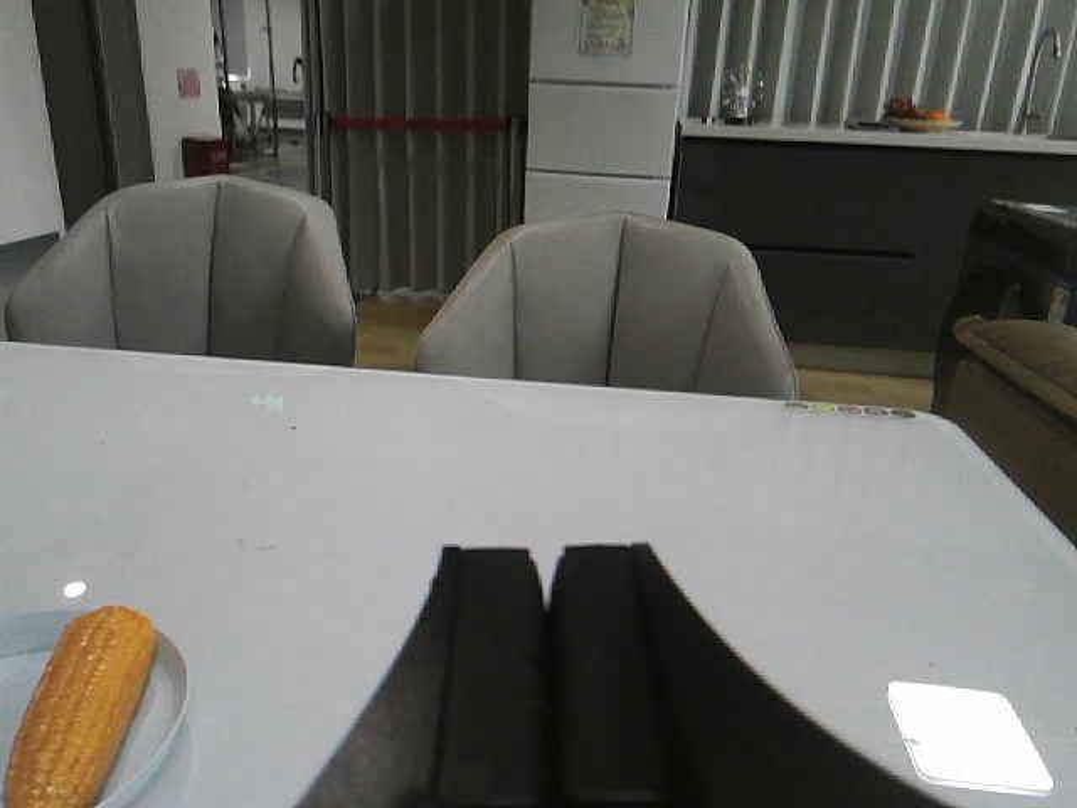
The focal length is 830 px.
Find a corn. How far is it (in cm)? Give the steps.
Position in the image: (91, 685)
Endpoints: (33, 693), (125, 731)
Span in pixels = √((125 − 33)² + (731 − 693)²) = 100 px
Physical span ≈ 4.6 cm
Distance from the camera = focal length × physical span ÷ span in pixels = 830 × 4.6 ÷ 100 = 38.2 cm
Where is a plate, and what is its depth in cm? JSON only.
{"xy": [27, 635], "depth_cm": 49.3}
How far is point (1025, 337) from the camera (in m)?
1.50
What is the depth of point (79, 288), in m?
1.20
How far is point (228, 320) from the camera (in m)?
1.26
